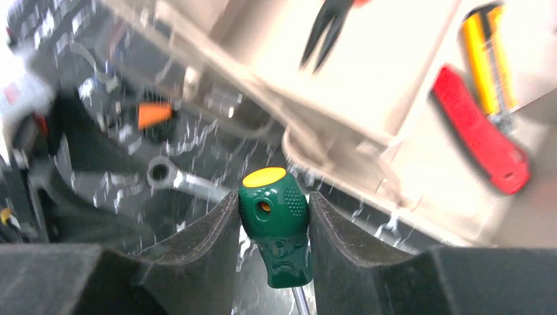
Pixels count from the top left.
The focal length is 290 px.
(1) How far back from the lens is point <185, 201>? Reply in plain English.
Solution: 355 millimeters from the camera.
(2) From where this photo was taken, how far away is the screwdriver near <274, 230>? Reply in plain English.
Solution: I'd say 128 millimeters.
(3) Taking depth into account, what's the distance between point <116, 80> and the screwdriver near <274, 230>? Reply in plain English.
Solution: Best guess: 404 millimeters.
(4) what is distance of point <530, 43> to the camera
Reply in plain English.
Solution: Around 306 millimeters.
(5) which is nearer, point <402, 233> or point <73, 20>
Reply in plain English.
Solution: Point <402, 233> is closer to the camera.
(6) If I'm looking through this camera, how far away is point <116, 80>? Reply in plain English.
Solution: It's about 418 millimeters away.
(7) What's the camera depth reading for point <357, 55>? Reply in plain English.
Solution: About 210 millimeters.
